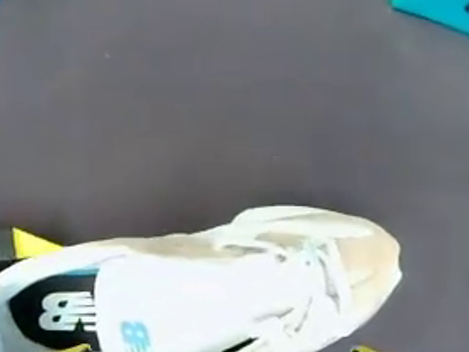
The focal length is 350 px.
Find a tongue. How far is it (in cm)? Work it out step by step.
Pixel: (166, 336)
Edges: (98, 330), (284, 268)
Span in pixels = sqrt((284 - 98)^2 + (330 - 268)^2) = 196 px
Actual span: about 10.3 cm
Distance = focal length * actual span / span in pixels = 350 * 10.3 / 196 = 18.4 cm
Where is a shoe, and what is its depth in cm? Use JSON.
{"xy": [237, 289], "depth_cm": 18.0}
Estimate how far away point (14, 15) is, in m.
0.24
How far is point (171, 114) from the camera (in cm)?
26.4
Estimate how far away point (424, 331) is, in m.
0.29
